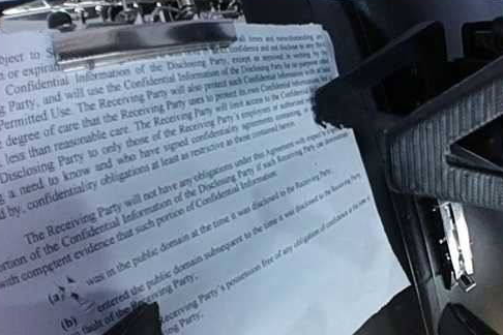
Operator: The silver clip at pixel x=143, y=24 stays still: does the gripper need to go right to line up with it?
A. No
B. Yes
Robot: A
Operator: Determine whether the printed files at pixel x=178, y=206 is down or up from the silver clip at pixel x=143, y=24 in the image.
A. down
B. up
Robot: A
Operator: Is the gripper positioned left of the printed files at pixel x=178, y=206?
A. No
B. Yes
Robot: A
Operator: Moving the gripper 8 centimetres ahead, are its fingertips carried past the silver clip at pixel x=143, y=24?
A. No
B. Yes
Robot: B
